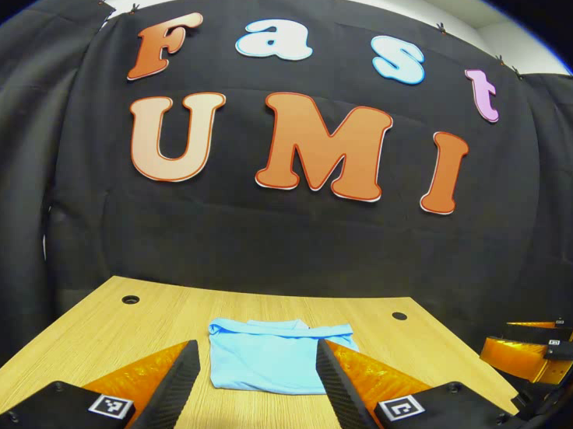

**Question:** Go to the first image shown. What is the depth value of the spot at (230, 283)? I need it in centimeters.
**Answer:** The depth is 76.6 cm.

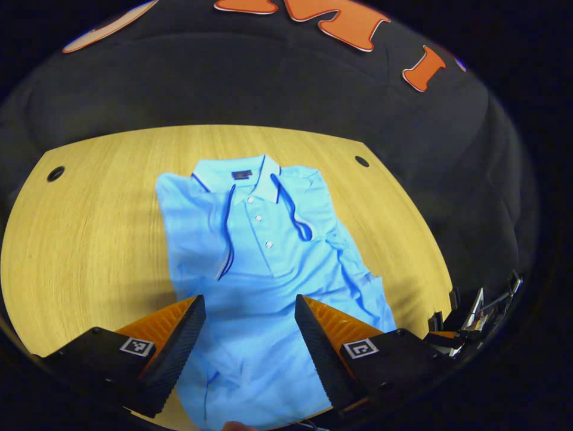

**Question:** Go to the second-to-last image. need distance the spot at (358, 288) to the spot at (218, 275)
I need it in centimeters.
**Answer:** Close to 48.3 cm.

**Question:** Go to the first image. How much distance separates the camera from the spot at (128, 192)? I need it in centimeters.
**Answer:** 66.6 cm or so.

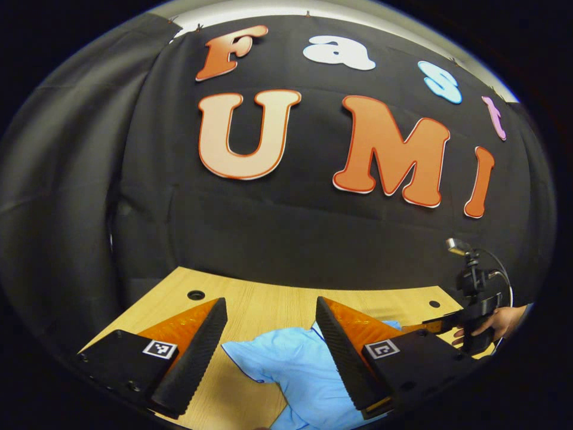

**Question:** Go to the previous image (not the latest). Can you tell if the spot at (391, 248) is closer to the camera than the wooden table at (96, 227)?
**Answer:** No.

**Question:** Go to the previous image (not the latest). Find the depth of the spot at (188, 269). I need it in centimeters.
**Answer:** Depth: 20.8 cm.

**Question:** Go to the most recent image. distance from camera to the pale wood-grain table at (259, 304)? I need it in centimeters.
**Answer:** Maybe 49.9 cm.

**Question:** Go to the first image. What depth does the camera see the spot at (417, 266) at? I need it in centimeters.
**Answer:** Looks like 80.8 cm.

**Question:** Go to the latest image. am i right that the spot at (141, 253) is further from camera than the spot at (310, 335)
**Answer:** Yes.

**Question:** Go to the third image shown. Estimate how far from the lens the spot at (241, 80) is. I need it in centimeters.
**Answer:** Close to 44.7 cm.

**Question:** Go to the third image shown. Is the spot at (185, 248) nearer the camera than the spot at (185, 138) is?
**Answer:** No.

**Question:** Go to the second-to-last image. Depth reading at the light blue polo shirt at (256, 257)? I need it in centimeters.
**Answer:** Roughly 26.1 cm.

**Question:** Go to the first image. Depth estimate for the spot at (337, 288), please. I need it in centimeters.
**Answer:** About 80.4 cm.

